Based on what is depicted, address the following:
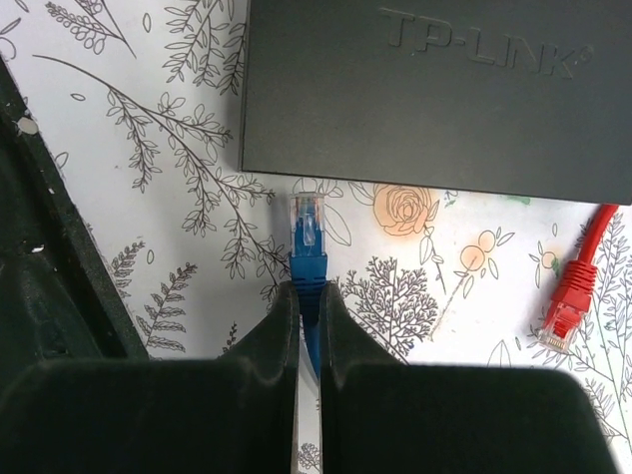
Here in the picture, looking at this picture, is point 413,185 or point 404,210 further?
point 404,210

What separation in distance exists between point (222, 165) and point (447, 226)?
0.318 ft

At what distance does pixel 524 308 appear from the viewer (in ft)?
0.61

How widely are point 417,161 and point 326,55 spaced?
4.5cm

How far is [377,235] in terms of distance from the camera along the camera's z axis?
162mm

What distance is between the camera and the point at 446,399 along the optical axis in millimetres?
32

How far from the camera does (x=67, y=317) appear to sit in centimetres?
13.8

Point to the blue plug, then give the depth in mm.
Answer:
(309, 233), 134 mm

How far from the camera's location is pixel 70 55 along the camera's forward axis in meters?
0.13

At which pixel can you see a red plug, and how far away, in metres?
(563, 315), 0.177 metres

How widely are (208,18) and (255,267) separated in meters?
0.09

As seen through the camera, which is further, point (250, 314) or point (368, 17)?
point (250, 314)

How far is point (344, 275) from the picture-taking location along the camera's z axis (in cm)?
16.1

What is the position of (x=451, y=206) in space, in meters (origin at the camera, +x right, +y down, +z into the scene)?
(0.058, -0.013, 0.168)

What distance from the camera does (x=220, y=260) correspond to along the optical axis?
14.8cm

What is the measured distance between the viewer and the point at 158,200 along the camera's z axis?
13.9cm

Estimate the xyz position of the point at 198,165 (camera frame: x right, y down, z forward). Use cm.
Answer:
(-4.2, -2.6, 14.1)

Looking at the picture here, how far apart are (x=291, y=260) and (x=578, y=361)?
6.59 inches
